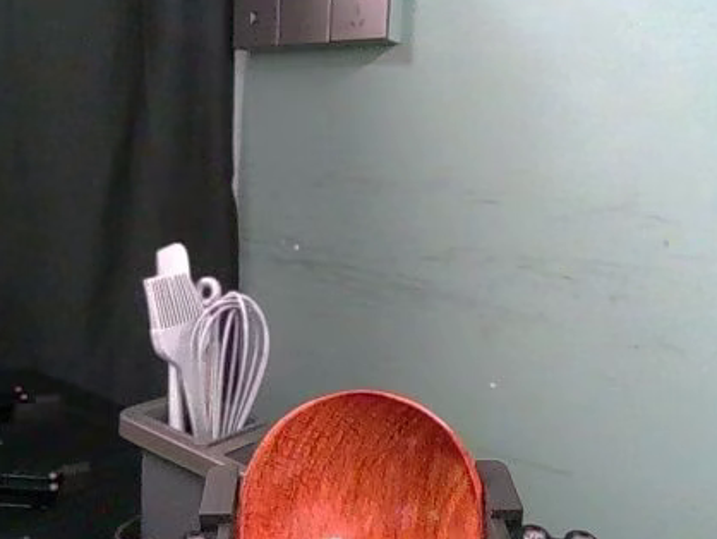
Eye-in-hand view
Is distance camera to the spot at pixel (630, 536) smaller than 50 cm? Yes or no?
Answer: No.
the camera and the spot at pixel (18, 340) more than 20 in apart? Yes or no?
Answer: Yes.
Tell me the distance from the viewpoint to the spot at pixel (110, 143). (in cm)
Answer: 92.0 cm.
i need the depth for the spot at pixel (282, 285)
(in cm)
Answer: 103.4 cm.
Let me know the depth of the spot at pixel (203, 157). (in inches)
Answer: 39.2 in.
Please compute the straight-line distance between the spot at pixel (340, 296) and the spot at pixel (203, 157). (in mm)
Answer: 292 mm.
